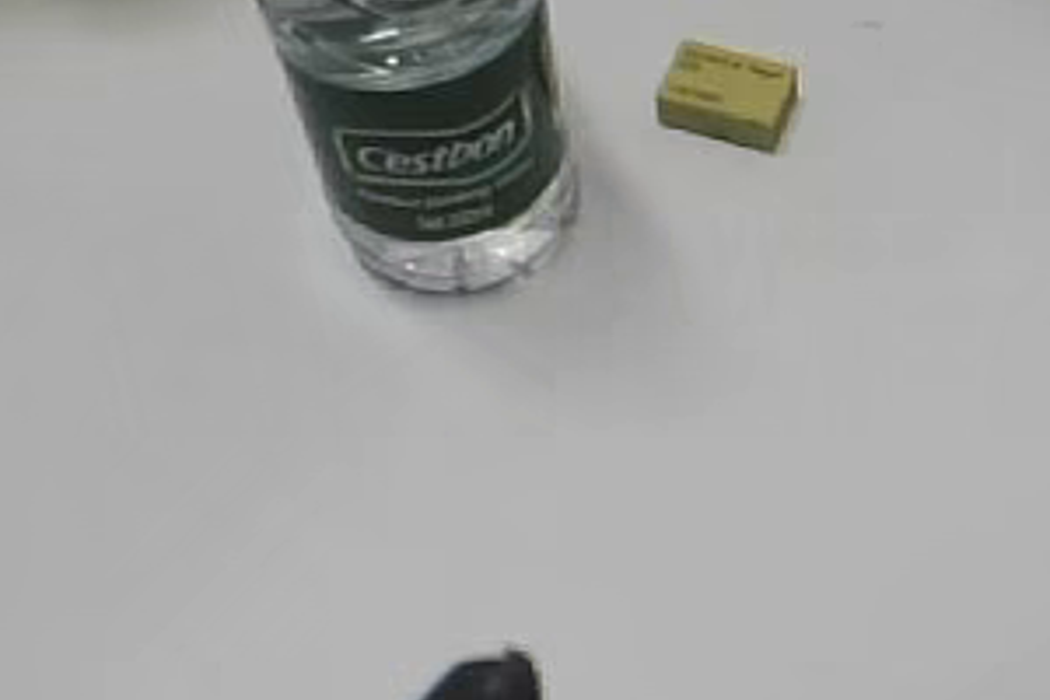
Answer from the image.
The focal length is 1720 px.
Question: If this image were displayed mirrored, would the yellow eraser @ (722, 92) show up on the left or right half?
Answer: left

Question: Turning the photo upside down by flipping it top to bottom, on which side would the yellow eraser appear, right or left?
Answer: right

